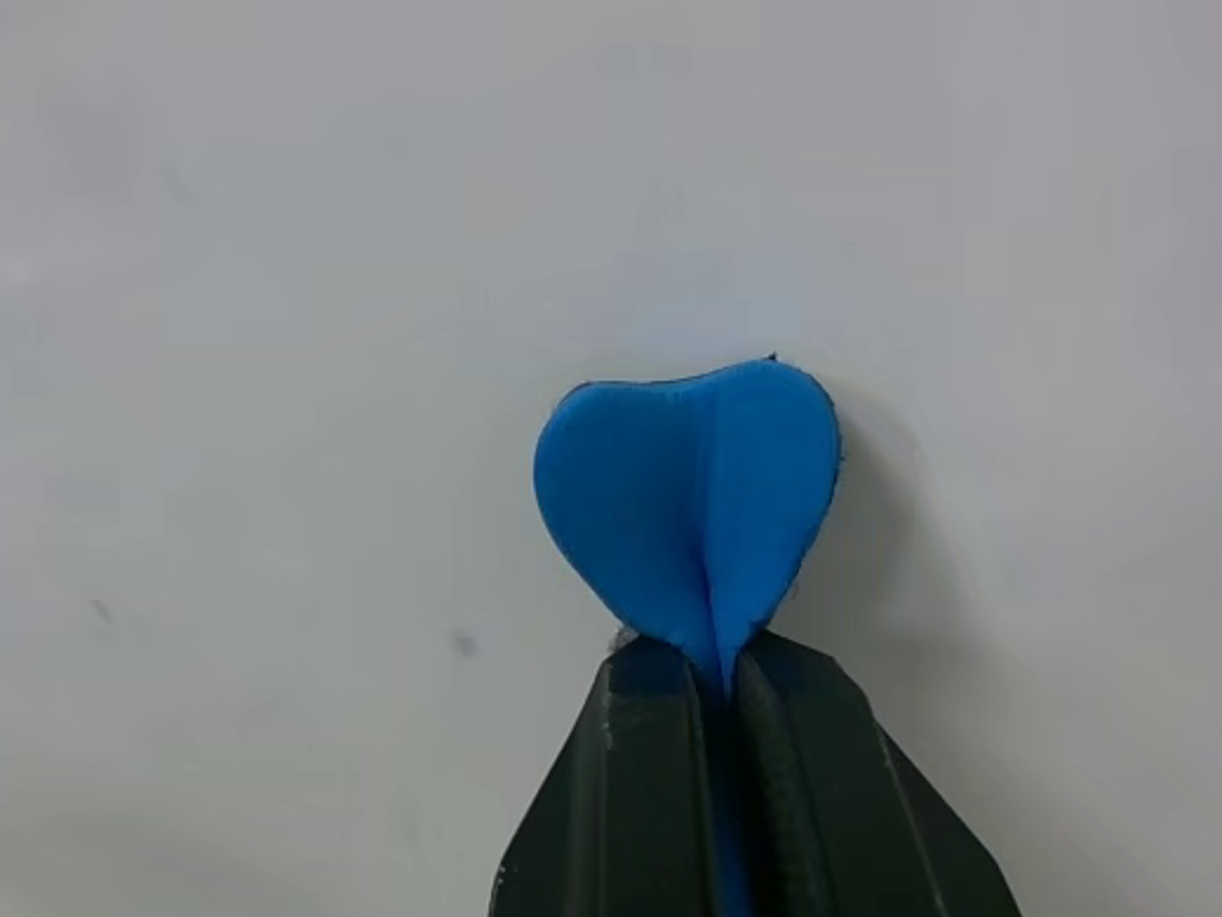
Query: Estimate the eraser's real width, not how big it looks in the image.
(A) 6 cm (B) 3 cm
Result: B
